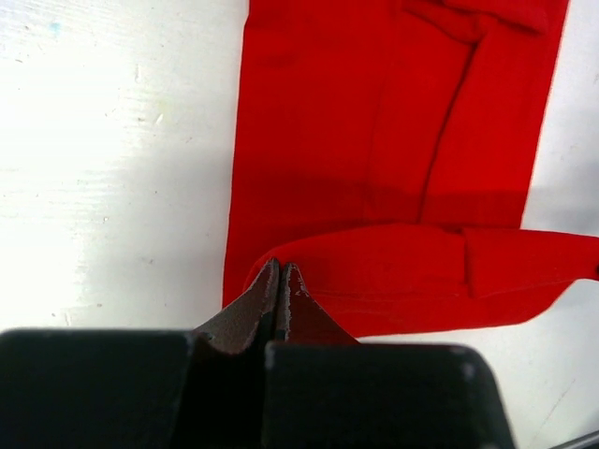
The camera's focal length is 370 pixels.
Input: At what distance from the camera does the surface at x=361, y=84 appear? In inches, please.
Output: The surface at x=361, y=84 has a depth from the camera of 9.2 in.
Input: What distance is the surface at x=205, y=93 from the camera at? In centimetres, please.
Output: Along the camera's viewing axis, the surface at x=205, y=93 is 20.2 cm out.
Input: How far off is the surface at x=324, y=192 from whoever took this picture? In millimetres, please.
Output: The distance between the lens and the surface at x=324, y=192 is 237 mm.
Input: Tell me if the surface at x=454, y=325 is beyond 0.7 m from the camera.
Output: No.
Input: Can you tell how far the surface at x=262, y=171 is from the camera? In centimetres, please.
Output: The depth of the surface at x=262, y=171 is 22.1 cm.
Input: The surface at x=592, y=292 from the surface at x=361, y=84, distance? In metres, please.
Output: Going straight from the surface at x=592, y=292 to the surface at x=361, y=84 covers 0.365 m.
